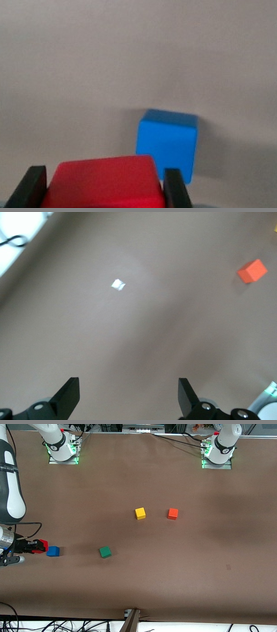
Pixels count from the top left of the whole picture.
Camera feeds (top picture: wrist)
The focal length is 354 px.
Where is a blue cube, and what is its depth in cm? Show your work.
Pixel: (168, 144)
Edges: (135, 141), (196, 149)
Span in the image = sqrt((196 - 135)**2 + (149 - 141)**2) = 62 px
Real span ~ 5.1 cm
Depth = focal length * real span / span in the image = 354 * 5.1 / 62 = 29.1 cm
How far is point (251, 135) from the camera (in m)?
0.327
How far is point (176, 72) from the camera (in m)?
0.335
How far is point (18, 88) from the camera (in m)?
0.369
